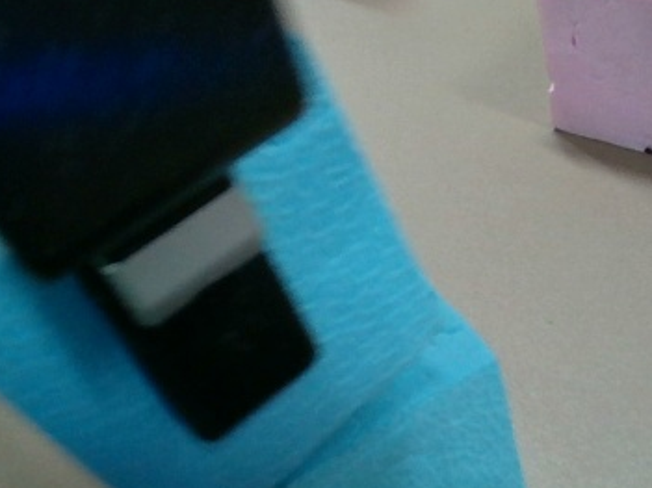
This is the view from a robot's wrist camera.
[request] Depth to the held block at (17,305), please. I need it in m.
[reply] approximately 0.087 m
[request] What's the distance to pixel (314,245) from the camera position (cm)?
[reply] approximately 10.5 cm
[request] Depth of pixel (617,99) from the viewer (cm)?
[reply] approximately 24.8 cm
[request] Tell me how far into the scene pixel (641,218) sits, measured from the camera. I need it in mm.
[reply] approximately 232 mm
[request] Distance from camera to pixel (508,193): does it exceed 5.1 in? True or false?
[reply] true
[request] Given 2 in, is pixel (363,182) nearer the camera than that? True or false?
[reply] false
